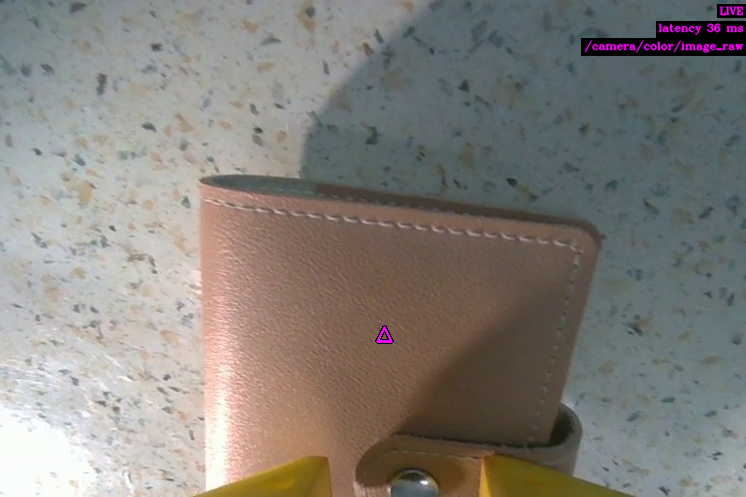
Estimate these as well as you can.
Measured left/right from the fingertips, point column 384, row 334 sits 0.4 cm left.
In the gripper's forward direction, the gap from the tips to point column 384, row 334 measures 0.9 cm.
